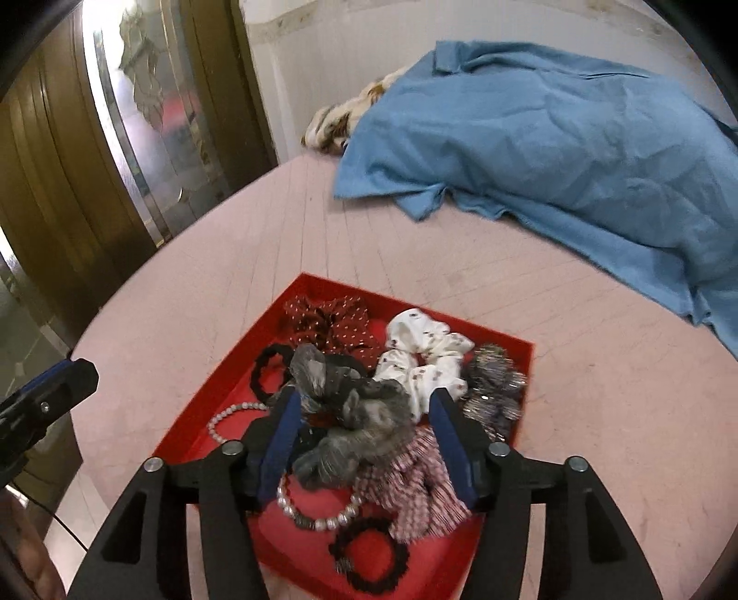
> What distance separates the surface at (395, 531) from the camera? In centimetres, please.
13.1 centimetres.
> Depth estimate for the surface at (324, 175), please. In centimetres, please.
55.1 centimetres.
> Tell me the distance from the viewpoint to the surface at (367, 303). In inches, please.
10.5 inches.
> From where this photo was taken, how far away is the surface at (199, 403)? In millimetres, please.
202 millimetres.
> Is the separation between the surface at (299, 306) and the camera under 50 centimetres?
Yes.
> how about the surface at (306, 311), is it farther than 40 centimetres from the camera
No.
